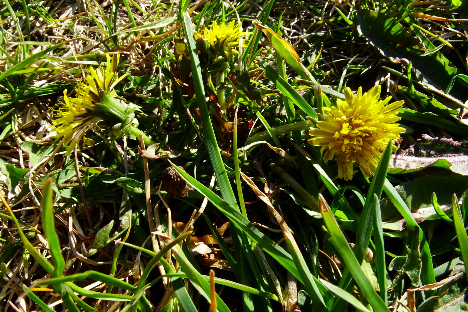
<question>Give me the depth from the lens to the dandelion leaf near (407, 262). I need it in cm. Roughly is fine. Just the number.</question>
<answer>13</answer>
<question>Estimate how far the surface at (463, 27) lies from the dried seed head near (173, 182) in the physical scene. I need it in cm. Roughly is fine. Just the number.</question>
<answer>16</answer>
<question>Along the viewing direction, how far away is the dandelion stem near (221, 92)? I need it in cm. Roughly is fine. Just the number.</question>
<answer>16</answer>
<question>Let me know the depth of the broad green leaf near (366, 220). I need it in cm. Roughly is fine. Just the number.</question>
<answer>12</answer>
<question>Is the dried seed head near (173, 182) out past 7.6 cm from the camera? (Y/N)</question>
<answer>Y</answer>
